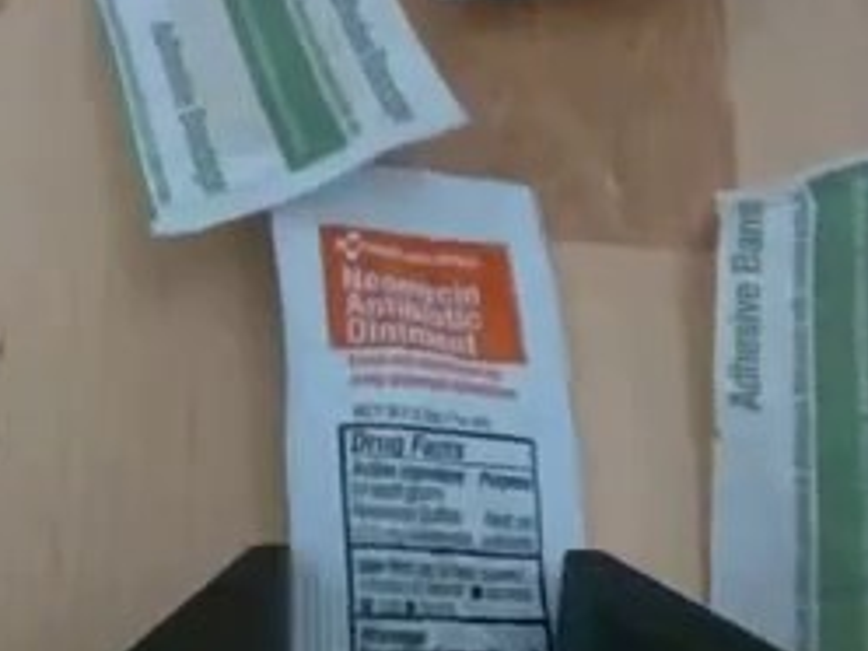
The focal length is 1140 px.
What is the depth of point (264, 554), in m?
0.105
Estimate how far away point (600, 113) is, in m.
0.123
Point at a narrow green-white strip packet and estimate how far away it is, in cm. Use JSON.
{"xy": [285, 85], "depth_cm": 12.0}
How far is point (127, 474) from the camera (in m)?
0.106
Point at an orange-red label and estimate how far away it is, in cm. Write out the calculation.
Location: (414, 288)
Edge pixels: (328, 286), (516, 304)
Span in the image = √((516 − 328)² + (304 − 286)²) = 189 px
True span ≈ 1.9 cm
Depth = focal length × true span / span in the image = 1140 × 1.9 / 189 = 11.5 cm
